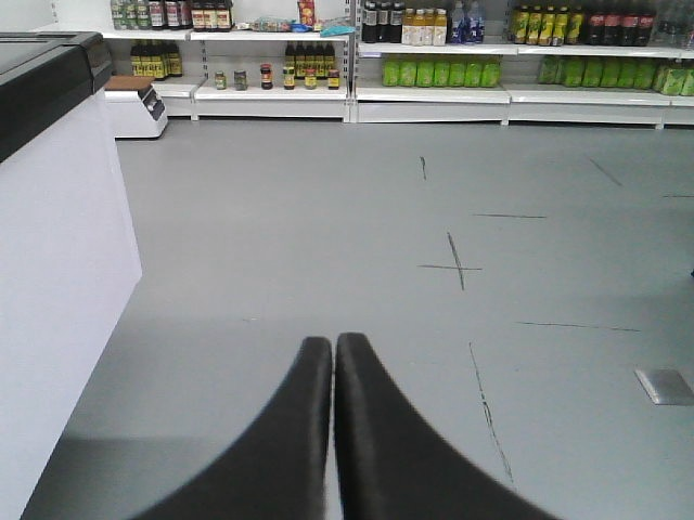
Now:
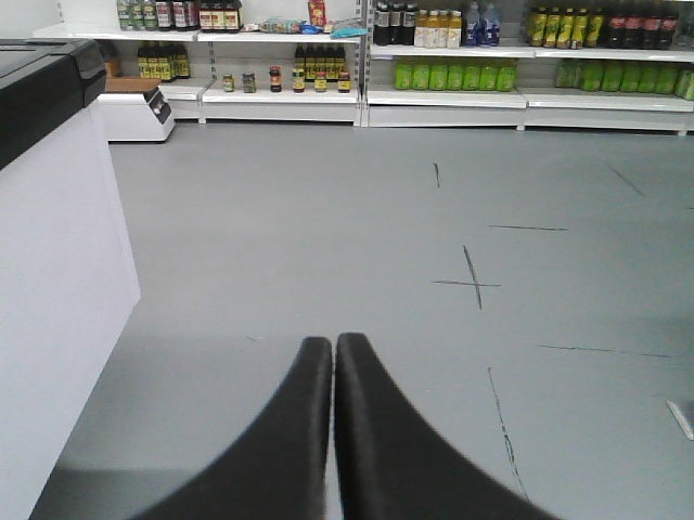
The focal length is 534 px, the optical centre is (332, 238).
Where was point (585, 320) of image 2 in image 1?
[560, 299]
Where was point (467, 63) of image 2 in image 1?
[453, 60]
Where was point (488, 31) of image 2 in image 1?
[472, 29]
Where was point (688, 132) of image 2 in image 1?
[665, 125]
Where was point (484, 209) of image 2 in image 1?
[468, 199]
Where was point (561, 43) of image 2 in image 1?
[542, 41]
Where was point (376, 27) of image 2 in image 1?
[365, 26]
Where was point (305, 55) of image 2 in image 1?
[295, 53]
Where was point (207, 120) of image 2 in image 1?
[200, 117]
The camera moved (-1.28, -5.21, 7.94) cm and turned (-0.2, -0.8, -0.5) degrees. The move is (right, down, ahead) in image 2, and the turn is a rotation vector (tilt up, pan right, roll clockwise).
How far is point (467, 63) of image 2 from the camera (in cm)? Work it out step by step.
In image 1: (453, 60)
Lens distortion: small
Without the rotation = (453, 60) rotated by (0.2, 0.8, 0.5) degrees = (463, 58)
Parallax in y = 58 - 63 = -5 px, too small to triangulate
Estimated depth ≈ 311.8 cm
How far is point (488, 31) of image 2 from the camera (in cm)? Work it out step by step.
In image 1: (472, 29)
Lens distortion: small
Without the rotation = (472, 29) rotated by (0.2, 0.8, 0.5) degrees = (482, 27)
Parallax in x = 482 - 488 = -6 px, too small to triangulate
Estimated depth ≈ 298.7 cm
